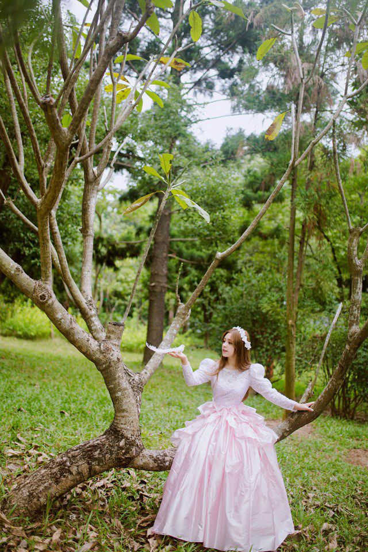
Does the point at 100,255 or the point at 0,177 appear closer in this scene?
the point at 0,177

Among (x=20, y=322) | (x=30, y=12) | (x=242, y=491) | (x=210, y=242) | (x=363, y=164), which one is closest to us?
(x=30, y=12)

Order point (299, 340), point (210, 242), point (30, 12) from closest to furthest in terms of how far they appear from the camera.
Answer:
1. point (30, 12)
2. point (299, 340)
3. point (210, 242)

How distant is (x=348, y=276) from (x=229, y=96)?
3824 mm

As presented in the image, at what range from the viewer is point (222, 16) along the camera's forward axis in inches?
280

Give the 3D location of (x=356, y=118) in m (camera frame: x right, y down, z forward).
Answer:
(1.77, -1.62, 4.48)

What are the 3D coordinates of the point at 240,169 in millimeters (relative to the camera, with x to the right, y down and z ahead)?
(1115, -2089, 8562)

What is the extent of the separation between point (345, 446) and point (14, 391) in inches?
148

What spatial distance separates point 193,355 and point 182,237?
4144 mm

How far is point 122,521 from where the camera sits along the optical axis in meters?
2.51

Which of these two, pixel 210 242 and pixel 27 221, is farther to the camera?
pixel 210 242

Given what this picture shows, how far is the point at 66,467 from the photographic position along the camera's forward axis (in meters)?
2.25

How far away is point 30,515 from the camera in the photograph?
7.25ft

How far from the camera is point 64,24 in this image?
8.49 feet

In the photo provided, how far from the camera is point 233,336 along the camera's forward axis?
2.76 m

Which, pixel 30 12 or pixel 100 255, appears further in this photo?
pixel 100 255

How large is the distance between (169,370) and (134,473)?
602 cm

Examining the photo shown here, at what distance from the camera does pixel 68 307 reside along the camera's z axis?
444 inches

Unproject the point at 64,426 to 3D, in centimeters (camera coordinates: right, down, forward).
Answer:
(-107, 135, 390)

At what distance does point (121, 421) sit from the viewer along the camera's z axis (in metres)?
2.37

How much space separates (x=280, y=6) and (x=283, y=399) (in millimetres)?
4626

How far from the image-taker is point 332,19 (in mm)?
2424

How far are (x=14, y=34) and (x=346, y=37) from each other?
4350 mm
